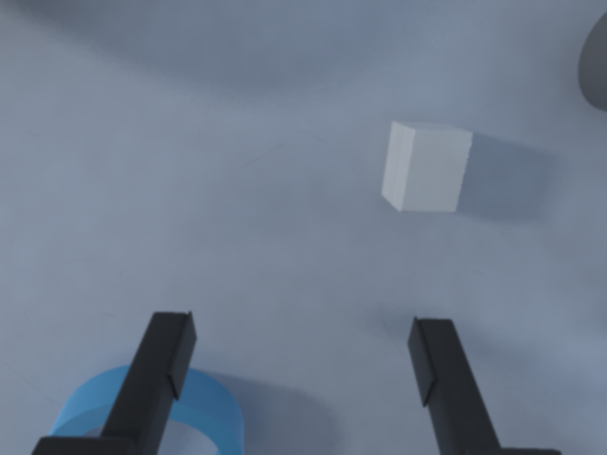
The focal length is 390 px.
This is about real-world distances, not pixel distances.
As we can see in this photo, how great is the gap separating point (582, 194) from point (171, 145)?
0.194 meters

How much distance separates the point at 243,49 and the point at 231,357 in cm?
14.5

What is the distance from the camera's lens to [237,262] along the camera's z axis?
0.181 m

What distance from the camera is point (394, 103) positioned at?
163mm

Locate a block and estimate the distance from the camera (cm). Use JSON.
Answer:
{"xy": [426, 166], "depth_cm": 15.0}

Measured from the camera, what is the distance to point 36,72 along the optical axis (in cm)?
14.1

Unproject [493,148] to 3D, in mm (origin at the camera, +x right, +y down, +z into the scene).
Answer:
(86, -35, 177)

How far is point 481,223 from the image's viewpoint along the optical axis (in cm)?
19.1

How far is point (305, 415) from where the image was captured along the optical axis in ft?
0.736

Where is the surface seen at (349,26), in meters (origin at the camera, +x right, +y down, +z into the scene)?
(0.017, -0.076, 0.149)

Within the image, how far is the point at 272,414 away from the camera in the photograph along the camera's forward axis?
8.68 inches

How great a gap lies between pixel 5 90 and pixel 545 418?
0.337 metres

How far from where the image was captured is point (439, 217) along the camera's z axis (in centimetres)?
18.6

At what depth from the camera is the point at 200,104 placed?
0.500 feet

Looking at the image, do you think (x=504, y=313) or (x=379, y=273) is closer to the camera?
(x=379, y=273)

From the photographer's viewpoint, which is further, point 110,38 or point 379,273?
point 379,273

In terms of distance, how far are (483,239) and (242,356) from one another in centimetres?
13.5

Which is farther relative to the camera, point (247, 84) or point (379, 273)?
point (379, 273)
